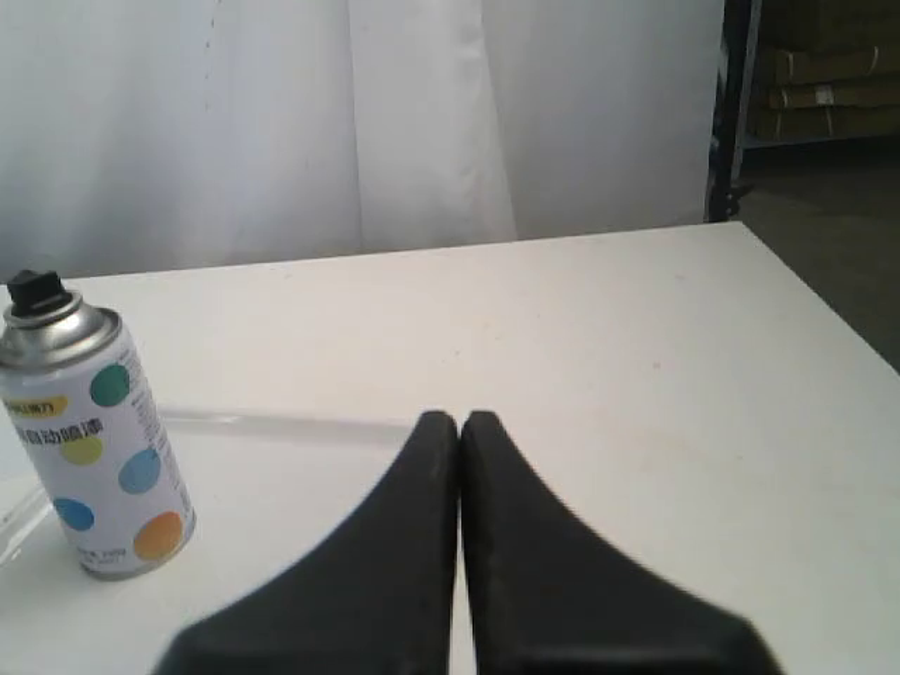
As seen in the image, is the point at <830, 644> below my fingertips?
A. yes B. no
A
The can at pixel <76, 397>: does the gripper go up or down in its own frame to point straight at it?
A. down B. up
A
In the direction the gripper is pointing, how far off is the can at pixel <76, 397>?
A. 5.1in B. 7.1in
B
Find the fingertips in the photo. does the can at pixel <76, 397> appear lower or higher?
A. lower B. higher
B
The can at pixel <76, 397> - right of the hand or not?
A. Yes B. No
B
